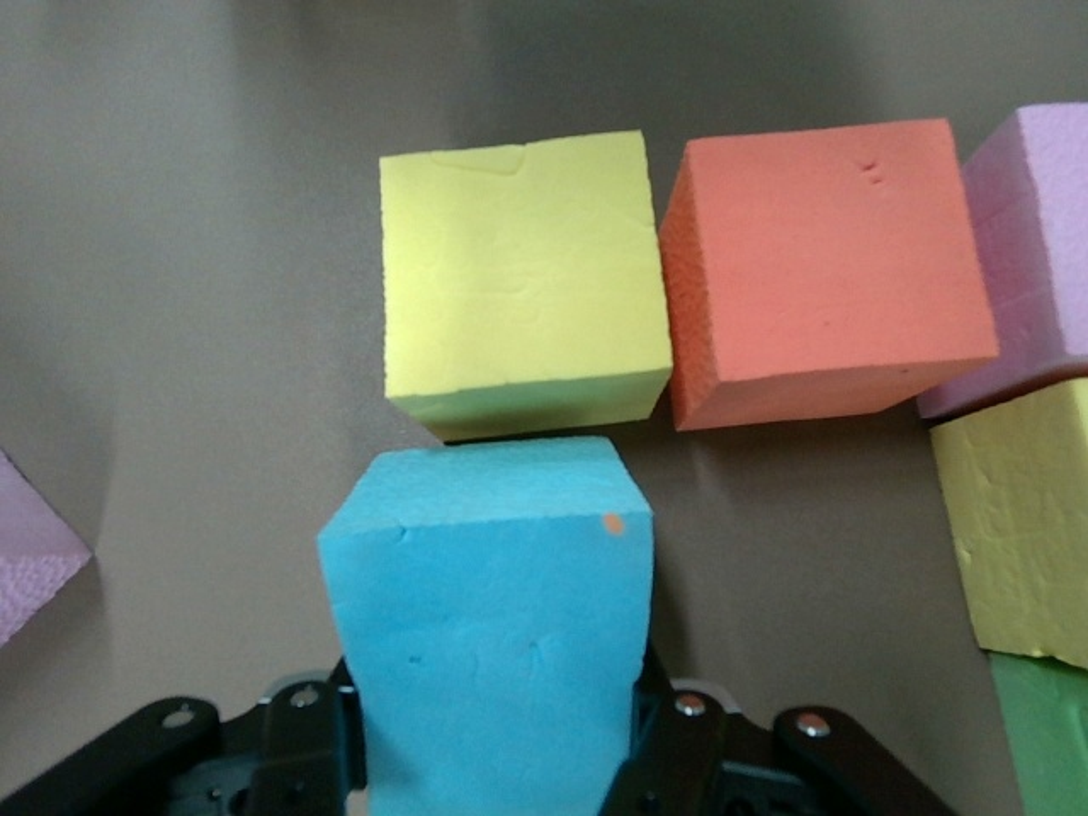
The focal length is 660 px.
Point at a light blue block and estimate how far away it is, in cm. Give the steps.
Location: (488, 568)
Edges: (337, 626), (646, 626)
Size in pixels = 646 - 337 = 309 px
True size ~ 5.5 cm
Distance = focal length * true size / size in pixels = 660 * 5.5 / 309 = 11.7 cm
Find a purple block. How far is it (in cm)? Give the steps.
Location: (1025, 179)
Edges: (1003, 123), (1003, 400)
Size in pixels = 400 - 123 = 277 px
True size ~ 6.5 cm
Distance = focal length * true size / size in pixels = 660 * 6.5 / 277 = 15.5 cm
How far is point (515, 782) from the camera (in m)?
0.122
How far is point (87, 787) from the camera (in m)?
0.092
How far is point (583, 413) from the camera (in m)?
0.179
